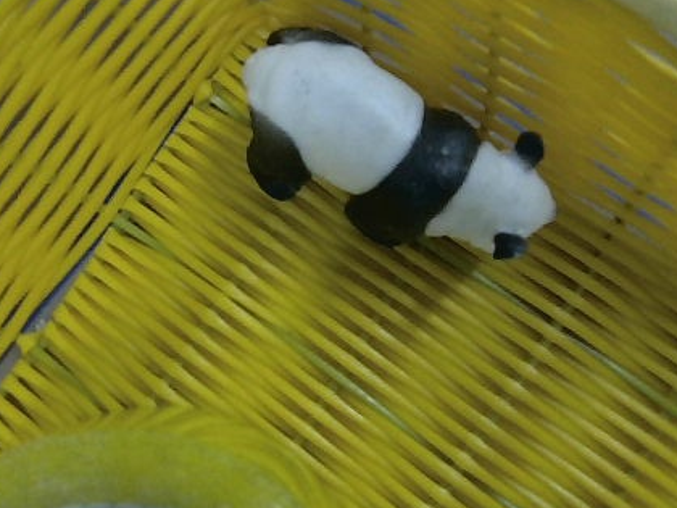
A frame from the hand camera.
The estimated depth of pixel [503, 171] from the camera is 169 mm.
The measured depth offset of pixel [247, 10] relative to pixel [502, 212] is 33 mm.
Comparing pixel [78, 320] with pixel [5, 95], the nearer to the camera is pixel [5, 95].
